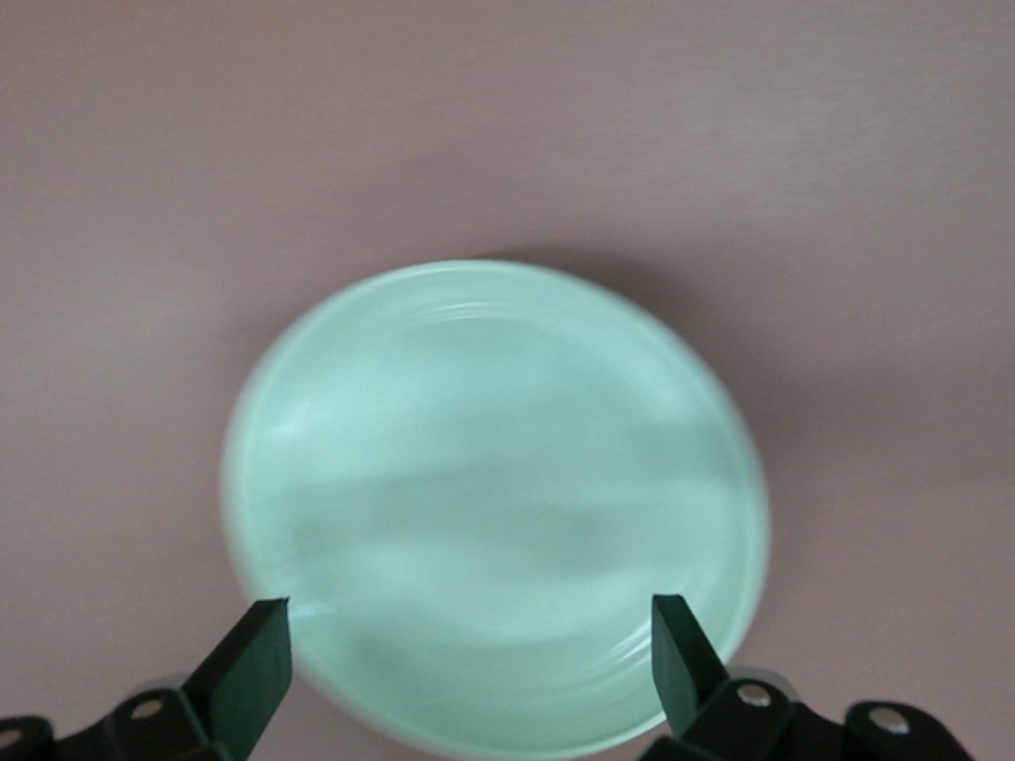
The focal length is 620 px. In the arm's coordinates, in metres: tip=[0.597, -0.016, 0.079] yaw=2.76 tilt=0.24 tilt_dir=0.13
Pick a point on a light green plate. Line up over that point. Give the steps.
Light green plate: pixel (481, 455)
Where the gripper would land: (522, 490)
Gap right in the image: about -0.016 m
Gap up in the image: about 0.013 m
Image right, in the arm's axes = (cos(yaw), sin(yaw)) = (cos(2.76), sin(2.76)) = (-0.928, 0.372)
Image up, in the arm's axes = (-sin(yaw), cos(yaw)) = (-0.372, -0.928)
Move = gap right * image right + gap up * image up = -0.016 * (-0.928, 0.372) + 0.013 * (-0.372, -0.928) = (0.010, -0.018) m
Target = tip + move = (0.597, -0.016) + (0.010, -0.018) = (0.607, -0.034) m
Distance to move = sqrt(0.010^2 + (-0.018)^2) = 0.021 m
Lined up before the move (within 0.02 m)? 0.021 >= 0.02, so no
